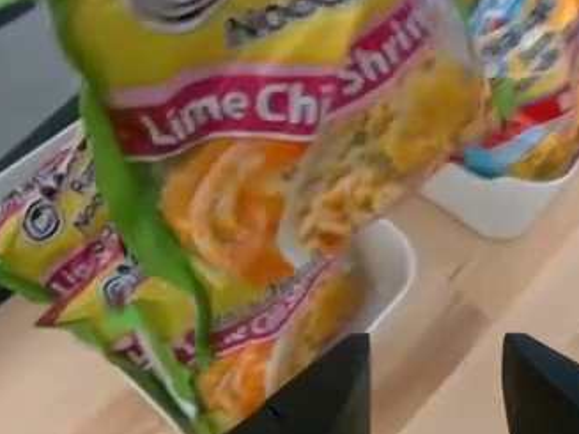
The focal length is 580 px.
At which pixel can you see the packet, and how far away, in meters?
(271, 131), 0.148 meters

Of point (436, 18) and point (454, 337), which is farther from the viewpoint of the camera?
point (454, 337)

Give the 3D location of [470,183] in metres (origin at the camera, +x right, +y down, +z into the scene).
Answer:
(0.109, -0.021, 0.337)

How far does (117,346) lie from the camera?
27.5cm

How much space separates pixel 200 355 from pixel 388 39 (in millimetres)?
155

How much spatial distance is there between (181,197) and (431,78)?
0.246 feet

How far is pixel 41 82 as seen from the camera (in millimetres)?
1677

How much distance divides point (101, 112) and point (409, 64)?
0.078 metres

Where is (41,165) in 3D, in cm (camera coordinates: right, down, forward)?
(-12.3, -2.5, 31.4)

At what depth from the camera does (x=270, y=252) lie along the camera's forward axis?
163 millimetres

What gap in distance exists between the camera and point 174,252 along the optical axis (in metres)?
0.165

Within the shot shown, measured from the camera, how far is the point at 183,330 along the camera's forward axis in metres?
0.252

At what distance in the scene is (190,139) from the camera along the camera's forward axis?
0.148 metres

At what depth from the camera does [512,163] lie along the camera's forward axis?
0.311m

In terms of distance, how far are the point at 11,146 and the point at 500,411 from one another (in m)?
1.526

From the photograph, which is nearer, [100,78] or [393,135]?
[100,78]

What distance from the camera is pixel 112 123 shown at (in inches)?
5.69
